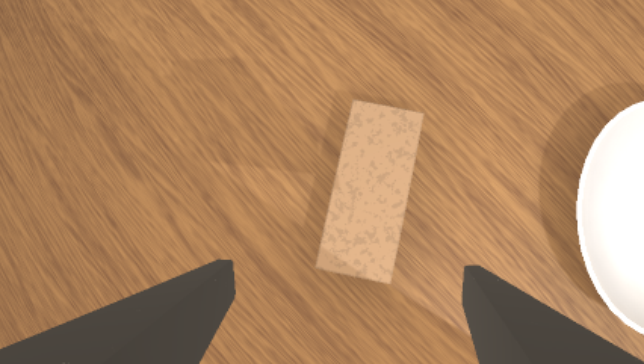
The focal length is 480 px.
How far do you reckon the box near <371, 192> is from the surface at <349, 331>, in centimeters? Leave out the unit.
8.1
Depth estimate for the box near <371, 192>, please. [centimeters] Leave out the unit.
25.2
Is the camera more than 13 cm away from the surface at <469, 107>? (Y/N)
Y
Which is the closer of the two, the surface at <144, 215> or the surface at <602, 157>?
surface at <602, 157>
If I'm looking through this camera, how far away is the surface at <357, 56>, in centimeters? Leave out the unit.
29.2
How far is the surface at <324, 197> from where the picture was taken, in centimeters? Leave out the unit.
27.8
How far does the surface at <349, 331> lie from the point of view of this shot, in centimeters? Leave out the unit.
26.2
Give me the direct distance from the surface at <538, 283> to the surface at <602, 157>. [centimeters] Leave out the unit.
8.3
